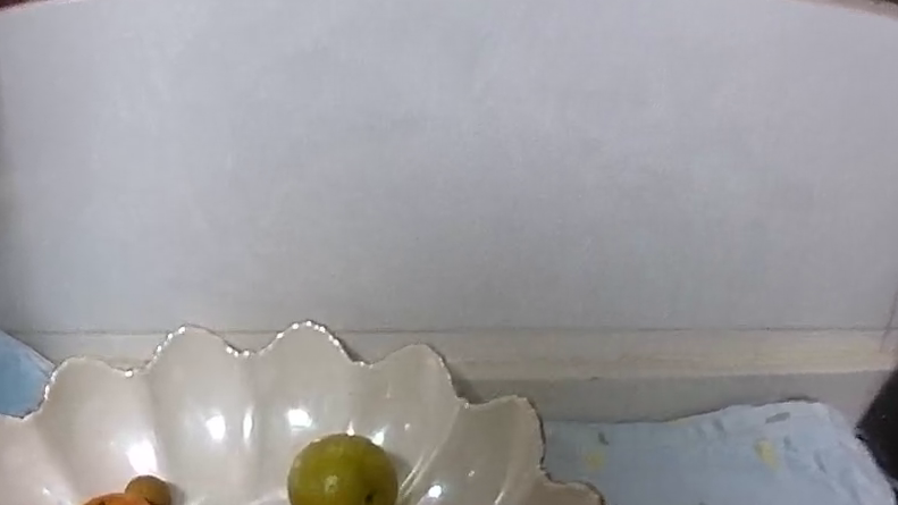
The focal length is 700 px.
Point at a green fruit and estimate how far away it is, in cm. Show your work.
Pixel: (343, 480)
Edges: (291, 502), (394, 467)
Span in pixels = sqrt((394 - 291)**2 + (502 - 467)**2) = 109 px
Real span ~ 4.9 cm
Distance = focal length * real span / span in pixels = 700 * 4.9 / 109 = 31.5 cm
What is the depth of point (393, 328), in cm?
37.3
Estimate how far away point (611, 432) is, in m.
0.36
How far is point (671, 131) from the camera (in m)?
0.31
